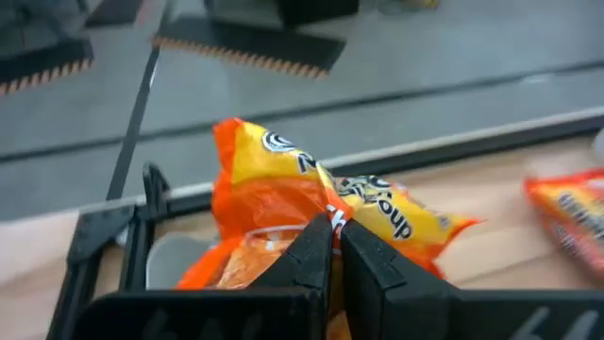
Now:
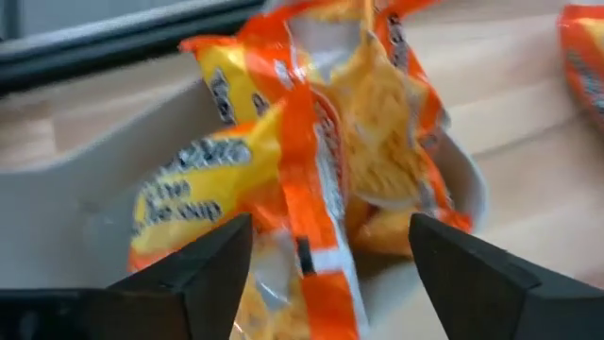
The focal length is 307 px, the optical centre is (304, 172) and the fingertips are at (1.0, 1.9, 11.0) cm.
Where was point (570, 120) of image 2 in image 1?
[551, 253]
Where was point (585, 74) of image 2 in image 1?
[552, 221]
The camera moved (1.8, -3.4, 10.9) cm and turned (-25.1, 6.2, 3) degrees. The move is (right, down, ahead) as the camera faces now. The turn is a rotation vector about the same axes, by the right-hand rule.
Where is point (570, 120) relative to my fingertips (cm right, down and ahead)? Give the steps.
In image 1: (551, 253)
Lens distortion: small
Corrected for the turn = (551, 253) rotated by (25.1, -6.2, -3) degrees = (499, 104)
Disparity in x = 499 - 570 = -71 px
Pixels from centre = 499 - 304 = 195 px
Depth = (focal length × move right - pixels from centre × move ahead) / disparity = (307 × 1.8 - 195 × 10.9) / (-71) = (552.6 - 2125.5) / (-71) = -1572.9 / (-71) = 22.2 cm
Right of the camera ≈ 19.5 cm
Down from the camera ≈ -3.9 cm
From the fingertips = (right, down, depth) - fingertips = (19.5, -3.9, 22.2) - (1.0, 1.9, 11.0) = (18.5, -5.8, 11.2) cm
Would the fingertips close on that exact spot? no
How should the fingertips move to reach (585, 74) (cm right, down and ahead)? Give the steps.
In image 1: (552, 221)
Lens distortion: small
Corrected for the turn = (552, 221) rotated by (25.1, -6.2, -3) degrees = (507, 73)
Disparity in x = 507 - 585 = -78 px
Pixels from centre = 507 - 304 = 203 px
Depth = (focal length × move right - pixels from centre × move ahead) / disparity = (307 × 1.8 - 203 × 10.9) / (-78) = (552.6 - 2212.7) / (-78) = -1660.1 / (-78) = 21.3 cm
Right of the camera ≈ 19.7 cm
Down from the camera ≈ -6.9 cm
From the fingertips = (right, down, depth) - fingertips = (19.7, -6.9, 21.3) - (1.0, 1.9, 11.0) = (18.7, -8.8, 10.3) cm
Would the fingertips close on that exact spot? no
